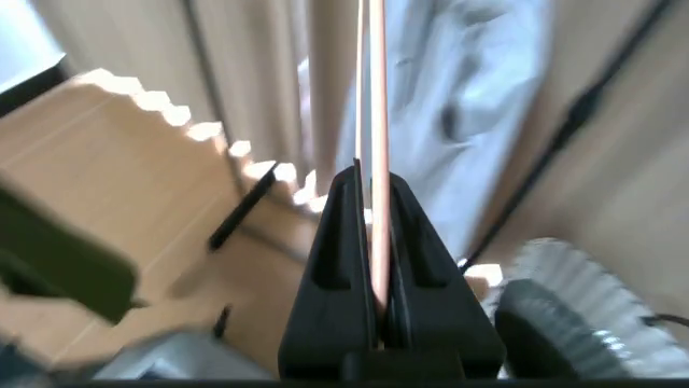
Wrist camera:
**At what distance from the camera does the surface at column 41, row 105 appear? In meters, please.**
1.635 meters

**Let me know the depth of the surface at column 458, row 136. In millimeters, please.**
467 millimeters

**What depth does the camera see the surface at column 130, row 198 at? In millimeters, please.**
1355 millimeters

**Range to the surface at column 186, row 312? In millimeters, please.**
1110 millimeters

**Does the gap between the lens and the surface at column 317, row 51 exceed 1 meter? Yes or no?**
No

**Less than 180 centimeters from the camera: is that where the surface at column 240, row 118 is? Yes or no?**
Yes

